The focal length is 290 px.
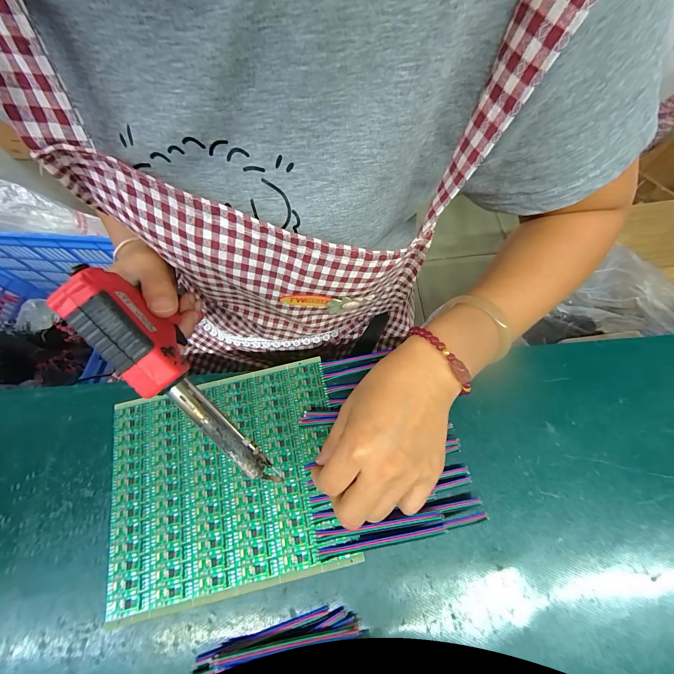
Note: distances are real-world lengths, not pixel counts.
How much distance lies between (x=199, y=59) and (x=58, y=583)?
0.36m

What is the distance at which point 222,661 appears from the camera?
7.76 inches

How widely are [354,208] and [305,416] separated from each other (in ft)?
0.56

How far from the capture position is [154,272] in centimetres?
22.3

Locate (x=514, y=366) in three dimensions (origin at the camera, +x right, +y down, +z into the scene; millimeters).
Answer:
(162, 27, 268)

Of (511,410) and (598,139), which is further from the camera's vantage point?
(511,410)

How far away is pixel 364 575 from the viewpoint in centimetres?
21.8

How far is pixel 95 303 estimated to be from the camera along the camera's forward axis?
0.555 feet

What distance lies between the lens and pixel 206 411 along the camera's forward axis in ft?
0.65

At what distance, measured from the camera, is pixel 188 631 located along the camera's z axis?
8.26 inches

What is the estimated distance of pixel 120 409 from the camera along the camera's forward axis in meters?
0.27

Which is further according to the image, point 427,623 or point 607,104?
point 427,623

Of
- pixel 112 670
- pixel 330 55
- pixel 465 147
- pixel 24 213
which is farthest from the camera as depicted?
pixel 24 213

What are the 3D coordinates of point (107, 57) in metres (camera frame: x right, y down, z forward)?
(-0.115, -0.140, 0.146)

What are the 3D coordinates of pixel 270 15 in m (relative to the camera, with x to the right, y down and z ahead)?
(-0.029, -0.137, 0.125)

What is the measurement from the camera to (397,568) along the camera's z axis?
0.22 metres

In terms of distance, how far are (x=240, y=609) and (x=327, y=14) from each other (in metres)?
0.35

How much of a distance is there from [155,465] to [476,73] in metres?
0.35

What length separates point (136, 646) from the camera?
0.21 metres

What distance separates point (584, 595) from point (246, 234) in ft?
1.13

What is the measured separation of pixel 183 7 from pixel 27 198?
52.13 inches

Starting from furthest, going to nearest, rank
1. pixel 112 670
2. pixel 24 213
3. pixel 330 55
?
1. pixel 24 213
2. pixel 112 670
3. pixel 330 55

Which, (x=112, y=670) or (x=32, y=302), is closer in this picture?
(x=112, y=670)
